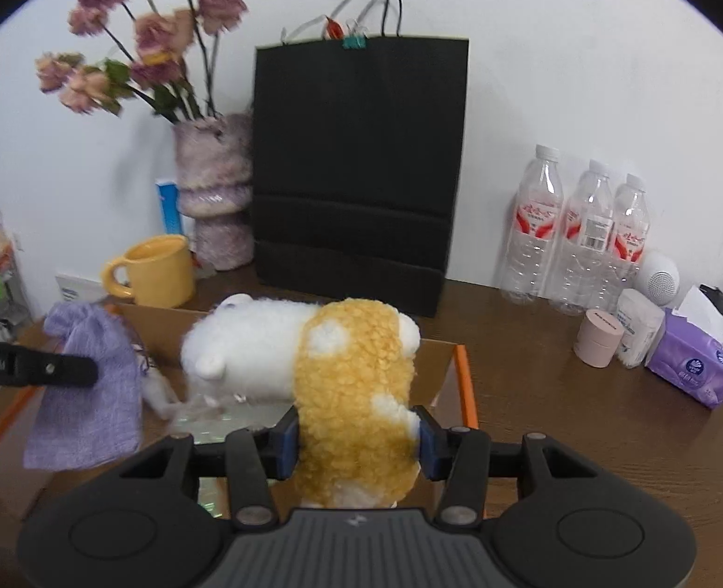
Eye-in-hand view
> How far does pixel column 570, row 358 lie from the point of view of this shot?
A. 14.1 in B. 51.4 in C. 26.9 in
A. 14.1 in
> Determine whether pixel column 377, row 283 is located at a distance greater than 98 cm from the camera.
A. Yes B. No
B. No
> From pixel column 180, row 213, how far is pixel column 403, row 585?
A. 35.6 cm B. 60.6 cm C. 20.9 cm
B. 60.6 cm
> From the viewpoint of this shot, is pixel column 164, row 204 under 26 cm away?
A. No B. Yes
A. No
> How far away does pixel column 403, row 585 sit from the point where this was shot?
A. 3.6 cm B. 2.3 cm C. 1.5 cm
A. 3.6 cm
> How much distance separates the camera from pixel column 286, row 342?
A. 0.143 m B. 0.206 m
A. 0.143 m
